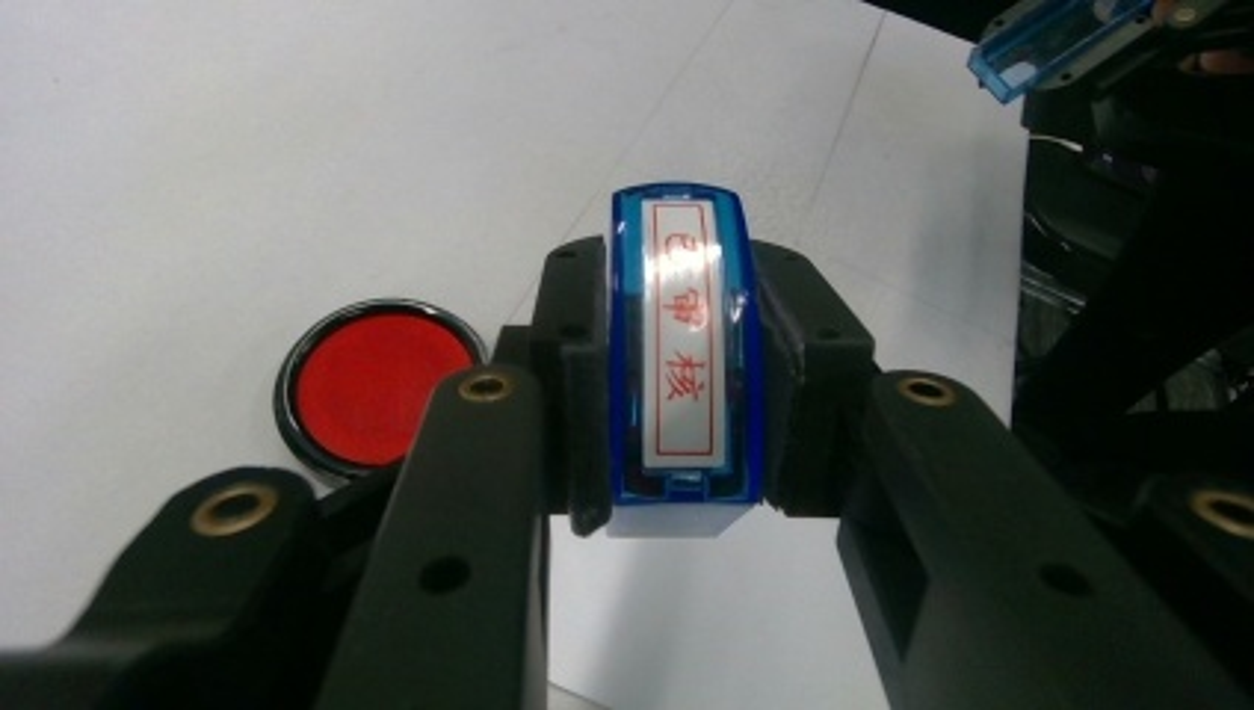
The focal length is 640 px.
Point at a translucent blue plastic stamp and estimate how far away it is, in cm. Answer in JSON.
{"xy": [684, 350], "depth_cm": 9.6}
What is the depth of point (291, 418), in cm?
19.5
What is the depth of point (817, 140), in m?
0.341
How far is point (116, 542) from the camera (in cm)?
18.0
